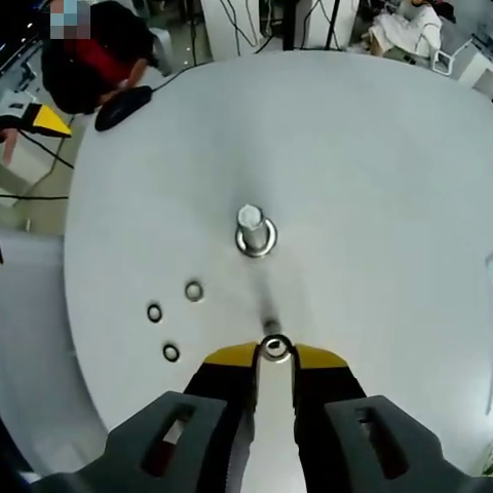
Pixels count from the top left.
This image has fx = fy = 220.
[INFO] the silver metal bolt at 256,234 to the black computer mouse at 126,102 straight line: 12.4 in
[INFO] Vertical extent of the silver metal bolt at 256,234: 2.7 in
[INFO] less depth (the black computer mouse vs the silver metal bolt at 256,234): The silver metal bolt
